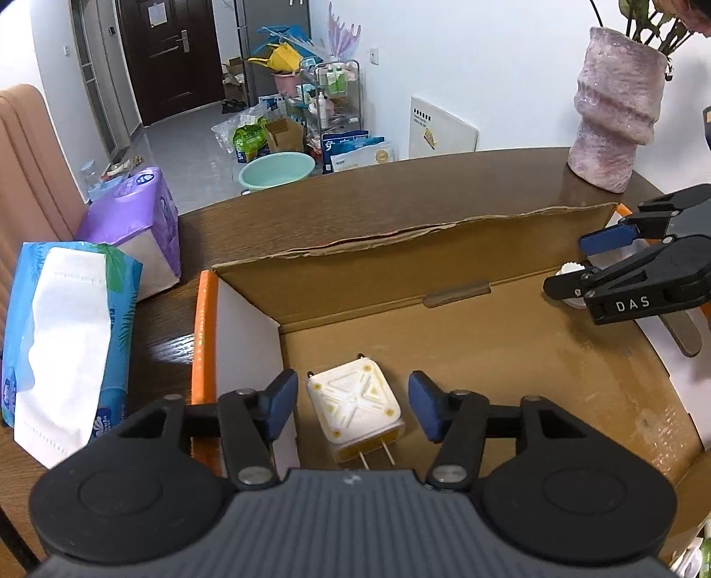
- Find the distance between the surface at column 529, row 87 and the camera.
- ~645 mm
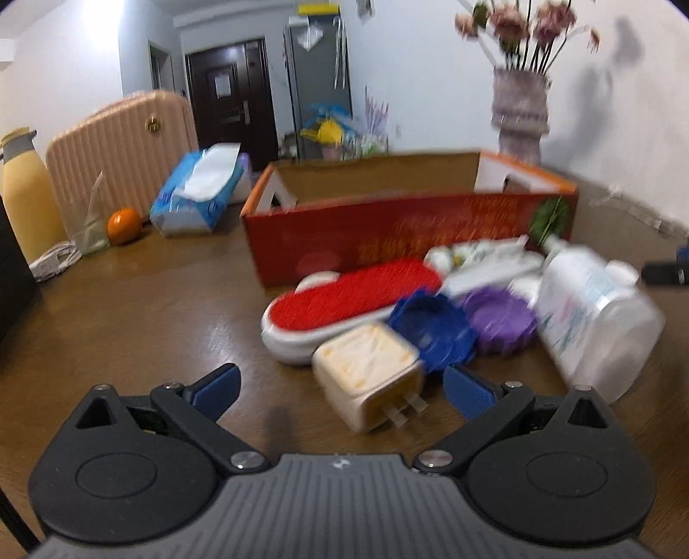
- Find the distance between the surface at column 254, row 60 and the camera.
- ~3580 mm
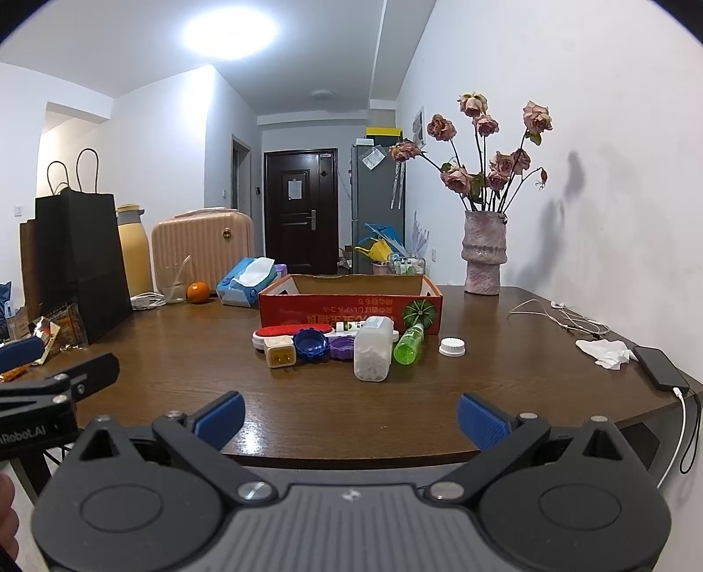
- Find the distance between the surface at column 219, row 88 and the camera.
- ~2680 mm
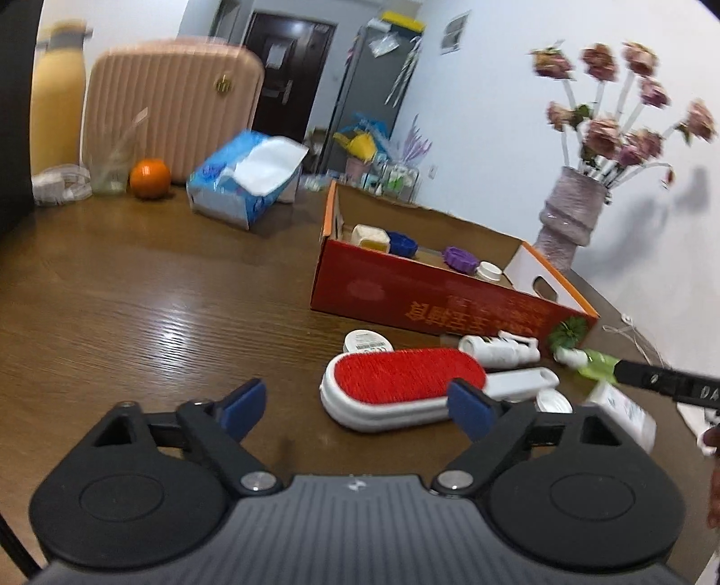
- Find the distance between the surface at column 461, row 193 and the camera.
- ~1536 mm
